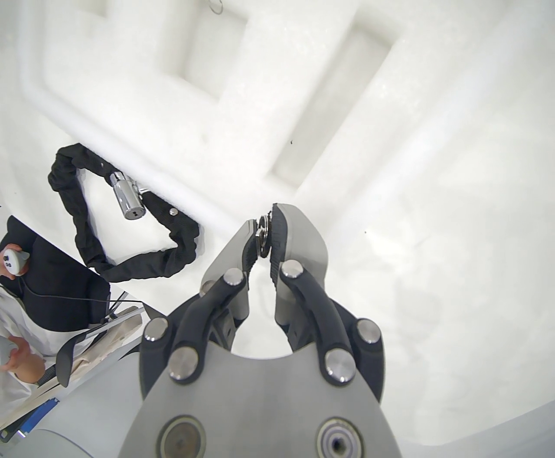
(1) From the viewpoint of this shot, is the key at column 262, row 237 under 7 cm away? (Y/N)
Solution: N
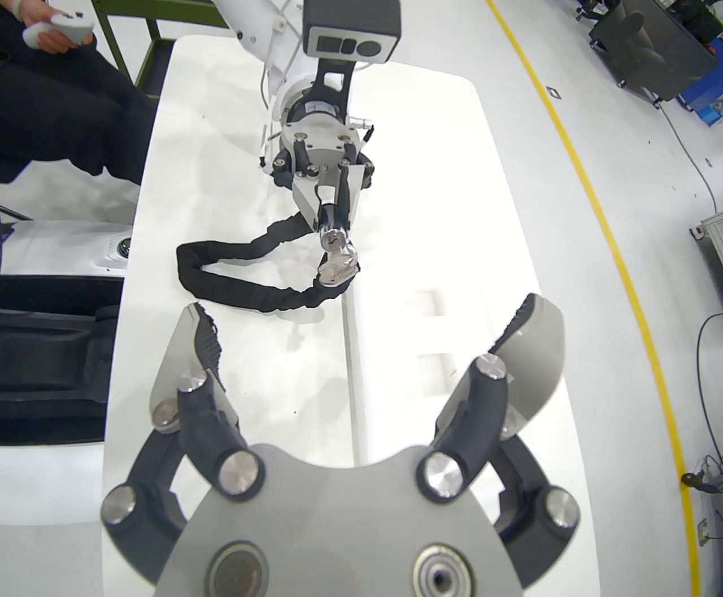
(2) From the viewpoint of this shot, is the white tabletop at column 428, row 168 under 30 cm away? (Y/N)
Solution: N
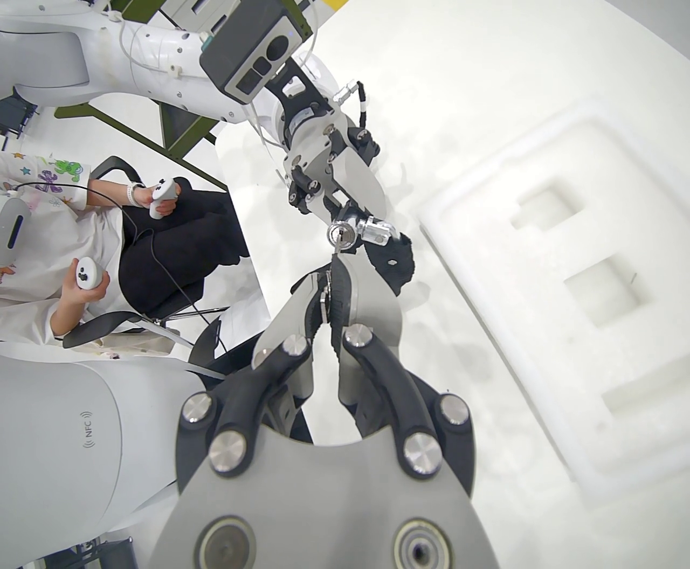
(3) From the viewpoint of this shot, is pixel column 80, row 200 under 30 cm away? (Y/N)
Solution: N
